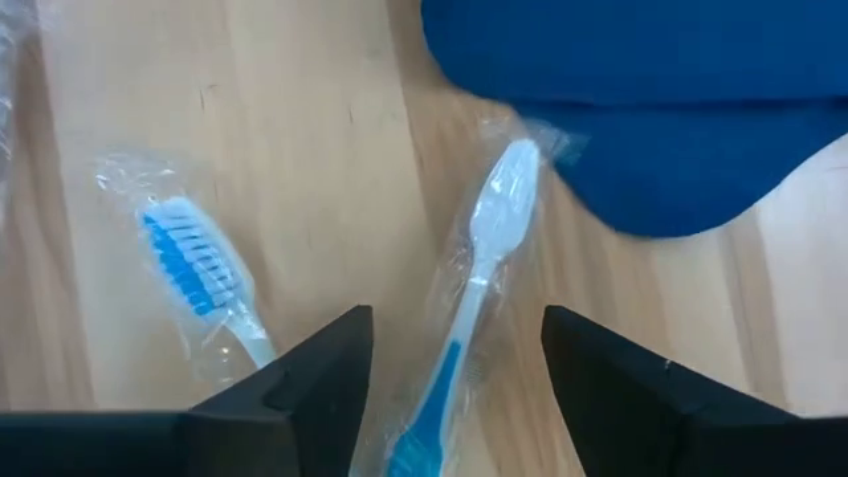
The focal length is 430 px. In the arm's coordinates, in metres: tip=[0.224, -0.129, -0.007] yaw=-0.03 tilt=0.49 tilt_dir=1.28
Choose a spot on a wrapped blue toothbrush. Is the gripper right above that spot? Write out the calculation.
Wrapped blue toothbrush: pixel (467, 298)
Where the gripper would land: (466, 317)
Error right in the picture ≈ -0.001 m
Error up in the picture ≈ 0.004 m
Picture right, in the arm's axes = (cos(yaw), sin(yaw)) = (cos(-0.03), sin(-0.03)) = (1.000, -0.030)
Picture up, in the arm's axes = (-sin(yaw), cos(yaw)) = (0.030, 1.000)
Move = error right × picture right + error up × picture up = -0.001 × (1.000, -0.030) + 0.004 × (0.030, 1.000) = (-0.001, 0.004) m
New position = tip + move = (0.224, -0.129) + (-0.001, 0.004) = (0.223, -0.125) m
Length of the move = √((-0.001)² + 0.004²) = 0.004 m
Lined up (within 0.02 m)? 0.004 < 0.02, so yes
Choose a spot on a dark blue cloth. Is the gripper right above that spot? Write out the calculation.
Dark blue cloth: pixel (664, 92)
Where the gripper would land: (466, 317)
Error right in the picture ≈ 0.063 m
Error up in the picture ≈ 0.066 m
Picture right, in the arm's axes = (cos(yaw), sin(yaw)) = (cos(-0.03), sin(-0.03)) = (1.000, -0.030)
Picture up, in the arm's axes = (-sin(yaw), cos(yaw)) = (0.030, 1.000)
Move = error right × picture right + error up × picture up = 0.063 × (1.000, -0.030) + 0.066 × (0.030, 1.000) = (0.065, 0.064) m
New position = tip + move = (0.224, -0.129) + (0.065, 0.064) = (0.289, -0.065) m
Length of the move = √(0.065² + 0.064²) = 0.091 m
Lined up (within 0.02 m)? 0.091 ≥ 0.02, so no
